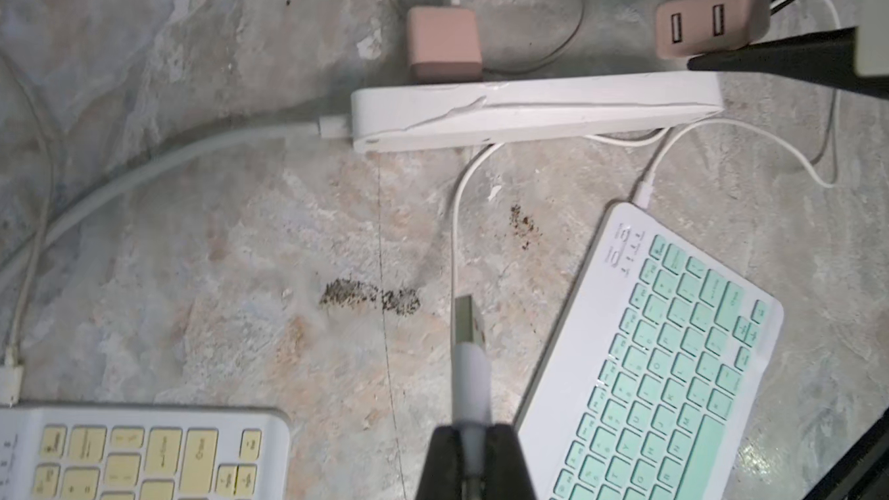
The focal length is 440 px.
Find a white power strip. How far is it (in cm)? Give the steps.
Position in the image: (452, 114)
Opposite edges: (351, 121), (720, 98)
Apparent span = sqrt((720 - 351)^2 + (121 - 98)^2) = 370 px
Physical span ≈ 21.9 cm
Distance from the camera = focal length * physical span / apparent span = 440 * 21.9 / 370 = 26.0 cm
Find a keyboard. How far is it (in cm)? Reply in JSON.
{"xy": [662, 345], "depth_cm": 29.0}
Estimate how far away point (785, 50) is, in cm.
17.9
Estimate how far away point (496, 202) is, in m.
0.277
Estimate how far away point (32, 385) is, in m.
0.215
